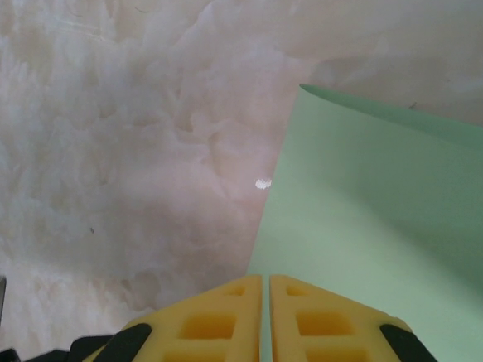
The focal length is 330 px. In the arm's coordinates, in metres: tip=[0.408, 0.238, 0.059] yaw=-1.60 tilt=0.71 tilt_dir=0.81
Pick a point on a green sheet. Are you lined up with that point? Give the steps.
Green sheet: pixel (398, 206)
Going straight down, the gripper lands at: (329, 252)
Error right in the picture ≈ 0.027 m
Error up in the picture ≈ 0.021 m
Picture right, in the arm's axes = (cos(yaw), sin(yaw)) = (cos(-1.60), sin(-1.60)) = (-0.029, -1.000)
Picture up, in the arm's axes = (-sin(yaw), cos(yaw)) = (1.000, -0.029)
Move = error right * picture right + error up * picture up = 0.027 * (-0.029, -1.000) + 0.021 * (1.000, -0.029) = (0.020, -0.028) m
Target = tip + move = (0.408, 0.238) + (0.020, -0.028) = (0.428, 0.210) m
Distance to move = sqrt(0.020^2 + (-0.028)^2) = 0.034 m
Lined up (within 0.02 m)? 0.034 >= 0.02, so no
